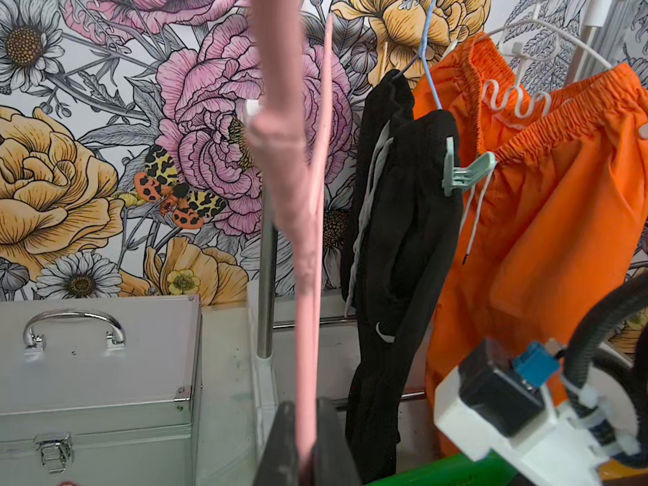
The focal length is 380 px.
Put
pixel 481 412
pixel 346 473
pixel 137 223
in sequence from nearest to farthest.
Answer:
pixel 346 473, pixel 481 412, pixel 137 223

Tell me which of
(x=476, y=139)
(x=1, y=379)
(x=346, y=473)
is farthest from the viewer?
(x=476, y=139)

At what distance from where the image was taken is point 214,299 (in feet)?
2.497

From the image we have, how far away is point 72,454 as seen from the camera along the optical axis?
14.72 inches

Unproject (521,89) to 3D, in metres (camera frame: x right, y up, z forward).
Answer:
(0.247, 0.182, 0.477)

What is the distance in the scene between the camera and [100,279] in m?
0.658

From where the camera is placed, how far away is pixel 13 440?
1.150ft

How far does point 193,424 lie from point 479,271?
41.4cm

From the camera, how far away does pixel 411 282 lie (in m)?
0.342

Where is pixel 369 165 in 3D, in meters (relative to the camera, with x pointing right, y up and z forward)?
(0.063, 0.106, 0.543)

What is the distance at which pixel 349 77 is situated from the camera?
650 mm

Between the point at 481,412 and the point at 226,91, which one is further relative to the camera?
the point at 226,91

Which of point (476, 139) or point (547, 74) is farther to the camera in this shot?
point (547, 74)

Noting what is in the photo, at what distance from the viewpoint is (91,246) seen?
0.625 m

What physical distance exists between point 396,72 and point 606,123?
0.832ft

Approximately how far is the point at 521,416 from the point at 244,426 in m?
0.437

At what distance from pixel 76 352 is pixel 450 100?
0.571 meters

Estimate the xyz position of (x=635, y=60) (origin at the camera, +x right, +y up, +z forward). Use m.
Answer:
(0.614, 0.341, 0.756)

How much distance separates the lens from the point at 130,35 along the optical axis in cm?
50.4

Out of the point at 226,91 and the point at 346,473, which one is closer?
the point at 346,473

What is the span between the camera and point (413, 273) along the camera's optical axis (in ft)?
1.115

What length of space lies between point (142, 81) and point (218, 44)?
12.3 cm

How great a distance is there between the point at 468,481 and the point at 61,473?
41.6 cm
